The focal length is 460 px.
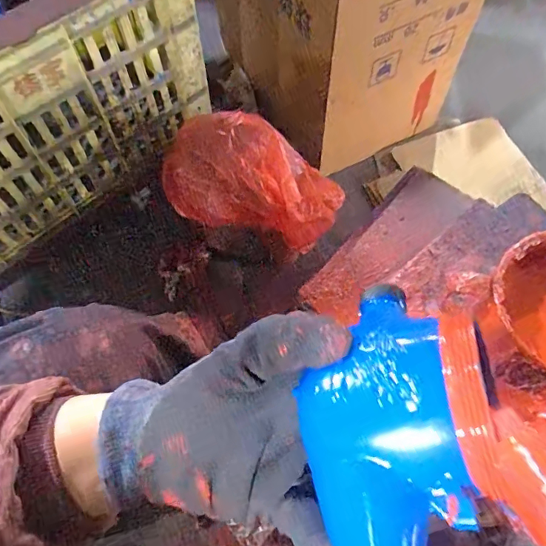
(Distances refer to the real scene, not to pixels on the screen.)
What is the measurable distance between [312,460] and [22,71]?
21.87 inches

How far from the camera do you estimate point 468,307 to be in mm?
414

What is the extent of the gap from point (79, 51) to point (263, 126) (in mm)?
255

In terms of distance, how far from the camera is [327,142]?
3.064 ft

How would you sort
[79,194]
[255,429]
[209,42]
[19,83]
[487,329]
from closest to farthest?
[255,429]
[487,329]
[19,83]
[79,194]
[209,42]

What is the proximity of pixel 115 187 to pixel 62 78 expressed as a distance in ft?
0.701

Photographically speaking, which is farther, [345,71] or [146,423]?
[345,71]

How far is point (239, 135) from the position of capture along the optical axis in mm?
635

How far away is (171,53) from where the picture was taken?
72.4 centimetres

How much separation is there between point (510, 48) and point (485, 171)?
1.560 ft

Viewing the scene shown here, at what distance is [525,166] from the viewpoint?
1.006m

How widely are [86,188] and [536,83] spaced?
1.129 meters

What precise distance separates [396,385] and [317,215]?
48.2 centimetres

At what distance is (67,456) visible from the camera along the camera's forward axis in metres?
0.234

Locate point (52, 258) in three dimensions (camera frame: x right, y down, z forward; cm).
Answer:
(-37.3, -2.4, 77.3)

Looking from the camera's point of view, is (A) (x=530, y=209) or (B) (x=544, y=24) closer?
(A) (x=530, y=209)

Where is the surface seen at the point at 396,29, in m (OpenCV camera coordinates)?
(0.196, -0.388, 0.751)

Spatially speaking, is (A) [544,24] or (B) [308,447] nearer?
(B) [308,447]

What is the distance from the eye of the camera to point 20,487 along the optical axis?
22.3 cm

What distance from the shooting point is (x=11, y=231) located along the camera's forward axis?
2.260 ft

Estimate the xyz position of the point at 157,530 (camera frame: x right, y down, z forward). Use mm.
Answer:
(-167, 372, 651)

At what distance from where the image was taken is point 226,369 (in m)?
0.202

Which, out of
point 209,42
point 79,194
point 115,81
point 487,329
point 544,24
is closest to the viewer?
point 487,329
